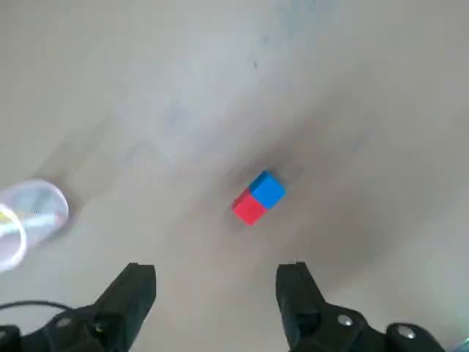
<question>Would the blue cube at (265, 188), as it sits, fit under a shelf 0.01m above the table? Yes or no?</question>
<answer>no</answer>
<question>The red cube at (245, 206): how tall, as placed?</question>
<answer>0.031m</answer>
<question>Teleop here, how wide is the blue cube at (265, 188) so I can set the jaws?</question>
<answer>0.043m</answer>
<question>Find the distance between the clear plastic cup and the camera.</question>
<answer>0.357m</answer>
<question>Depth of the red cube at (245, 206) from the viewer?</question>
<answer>0.391m</answer>
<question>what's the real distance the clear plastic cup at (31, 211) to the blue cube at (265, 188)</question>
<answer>0.302m</answer>
